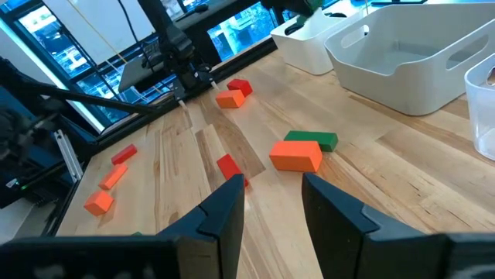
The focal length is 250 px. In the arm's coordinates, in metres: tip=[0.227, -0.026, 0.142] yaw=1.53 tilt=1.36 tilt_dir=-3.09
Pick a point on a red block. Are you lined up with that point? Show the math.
Red block: at (229, 167)
Spot straight below the gripper: below the picture
Offset right in the picture ≈ -0.111 m
Offset up in the picture ≈ 0.217 m
Picture right, in the arm's axes = (cos(yaw), sin(yaw)) = (cos(1.53), sin(1.53)) = (0.041, 0.999)
Picture up, in the arm's axes = (-sin(yaw), cos(yaw)) = (-0.999, 0.041)
Move = offset right · picture right + offset up · picture up = -0.111 · (0.041, 0.999) + 0.217 · (-0.999, 0.041) = (-0.221, -0.102) m
New position = tip + move = (0.227, -0.026) + (-0.221, -0.102) = (0.006, -0.128) m
Distance to move = √((-0.221)² + (-0.102)²) = 0.243 m
Lined up (within 0.02 m)? 0.243 ≥ 0.02, so no
